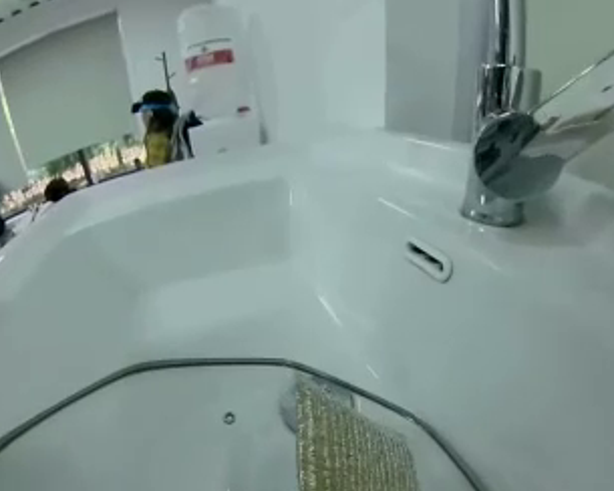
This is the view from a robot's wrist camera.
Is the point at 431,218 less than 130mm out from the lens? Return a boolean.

False

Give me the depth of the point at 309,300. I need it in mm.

Roughly 366mm from the viewpoint.

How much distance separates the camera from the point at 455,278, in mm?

185mm from the camera.

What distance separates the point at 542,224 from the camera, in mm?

Somewhere near 191mm.

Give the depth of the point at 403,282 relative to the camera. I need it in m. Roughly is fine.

I'd estimate 0.23m.

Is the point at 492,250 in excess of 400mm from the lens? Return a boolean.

False

